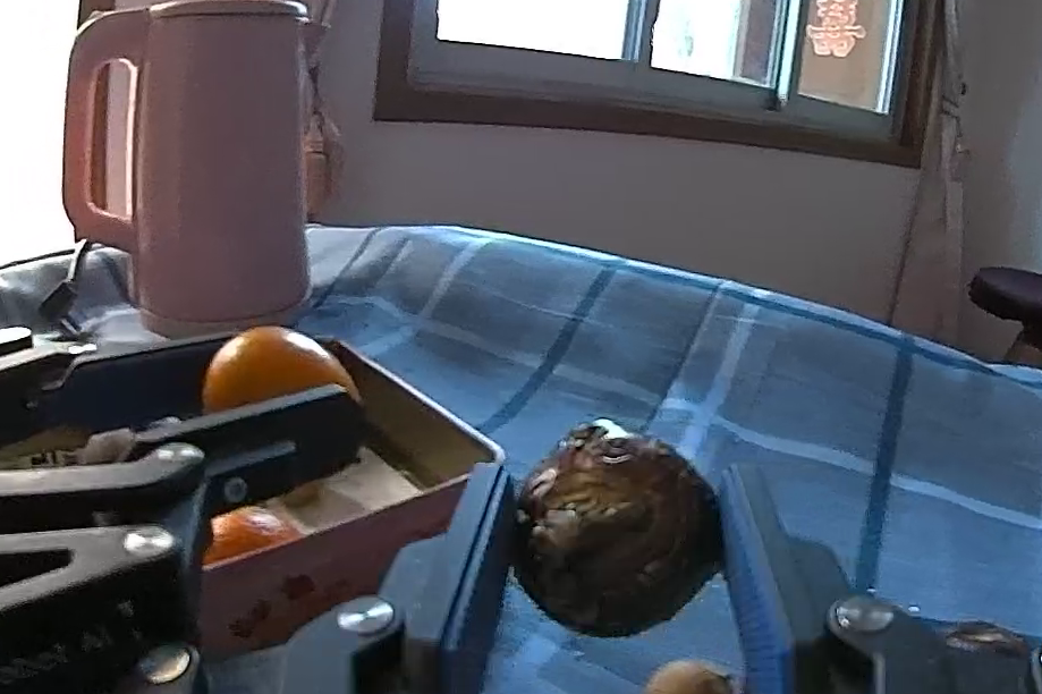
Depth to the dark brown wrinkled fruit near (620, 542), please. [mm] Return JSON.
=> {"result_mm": 110}
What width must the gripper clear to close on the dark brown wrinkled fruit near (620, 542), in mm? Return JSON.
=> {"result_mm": 36}
